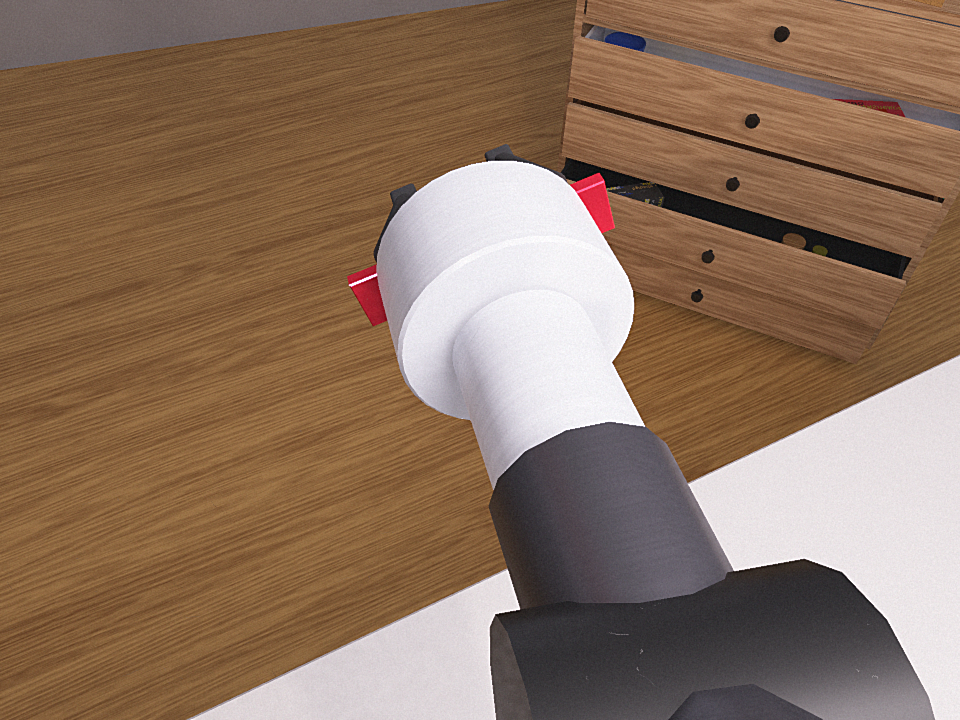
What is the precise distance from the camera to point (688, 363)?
6.109ft

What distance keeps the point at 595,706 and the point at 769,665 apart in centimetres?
3.4

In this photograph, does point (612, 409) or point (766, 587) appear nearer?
point (766, 587)

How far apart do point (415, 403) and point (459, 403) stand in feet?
4.902

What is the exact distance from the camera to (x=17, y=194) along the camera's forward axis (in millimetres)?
2196

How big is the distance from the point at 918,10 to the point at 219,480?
1.519 metres

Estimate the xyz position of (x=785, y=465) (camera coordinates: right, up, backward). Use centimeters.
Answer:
(22.9, -7.9, -61.9)

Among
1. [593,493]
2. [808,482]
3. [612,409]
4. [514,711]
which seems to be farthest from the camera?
[808,482]

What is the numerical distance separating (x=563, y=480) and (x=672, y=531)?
2.8 centimetres

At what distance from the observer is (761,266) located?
68.38 inches

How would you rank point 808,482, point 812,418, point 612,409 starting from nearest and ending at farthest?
1. point 612,409
2. point 808,482
3. point 812,418

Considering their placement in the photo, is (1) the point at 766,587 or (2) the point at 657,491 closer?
(1) the point at 766,587

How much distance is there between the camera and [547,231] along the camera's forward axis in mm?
241

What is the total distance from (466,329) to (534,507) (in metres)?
0.070

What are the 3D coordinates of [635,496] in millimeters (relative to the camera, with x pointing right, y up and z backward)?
(36, -31, -190)

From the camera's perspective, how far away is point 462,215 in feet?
0.820

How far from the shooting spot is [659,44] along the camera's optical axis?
174.6cm

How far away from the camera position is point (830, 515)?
592mm

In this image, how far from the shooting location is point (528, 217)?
246 millimetres

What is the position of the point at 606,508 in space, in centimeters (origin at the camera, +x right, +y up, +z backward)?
(2.9, -3.4, -18.7)

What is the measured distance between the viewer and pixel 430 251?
0.248m

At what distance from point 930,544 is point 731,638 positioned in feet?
1.655

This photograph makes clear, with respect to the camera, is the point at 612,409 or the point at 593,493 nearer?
the point at 593,493
